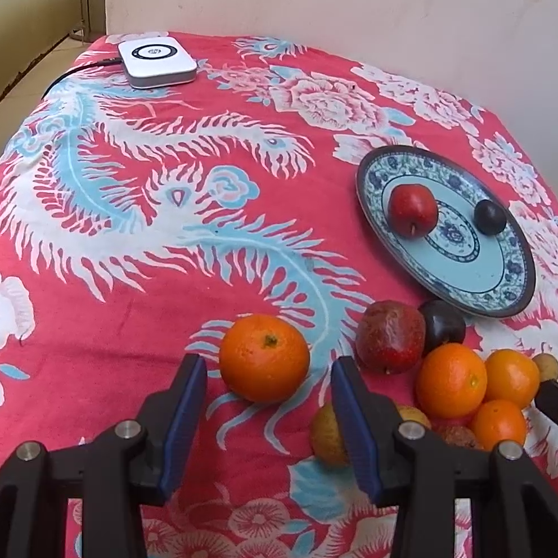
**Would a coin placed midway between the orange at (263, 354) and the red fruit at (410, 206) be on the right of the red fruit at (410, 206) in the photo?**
no

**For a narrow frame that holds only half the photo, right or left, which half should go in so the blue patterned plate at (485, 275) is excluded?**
left

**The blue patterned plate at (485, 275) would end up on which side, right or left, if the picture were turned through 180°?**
left

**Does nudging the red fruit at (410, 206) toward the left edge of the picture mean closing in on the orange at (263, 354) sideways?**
yes

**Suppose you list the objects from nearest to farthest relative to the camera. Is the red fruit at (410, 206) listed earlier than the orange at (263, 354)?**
no

